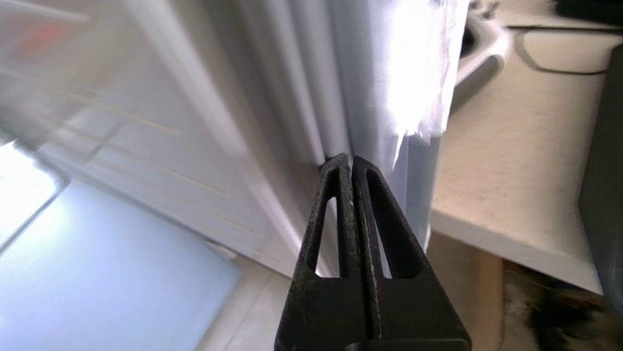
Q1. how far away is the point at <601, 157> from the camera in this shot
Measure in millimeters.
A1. around 295 mm

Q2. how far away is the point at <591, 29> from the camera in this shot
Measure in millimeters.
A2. around 387 mm

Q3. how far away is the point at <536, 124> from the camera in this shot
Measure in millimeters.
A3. around 341 mm

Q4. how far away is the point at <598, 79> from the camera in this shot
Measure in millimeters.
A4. around 355 mm

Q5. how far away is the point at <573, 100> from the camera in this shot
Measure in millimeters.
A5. around 347 mm

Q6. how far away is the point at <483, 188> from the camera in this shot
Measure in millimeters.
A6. around 317 mm

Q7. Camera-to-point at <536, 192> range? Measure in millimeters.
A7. around 305 mm

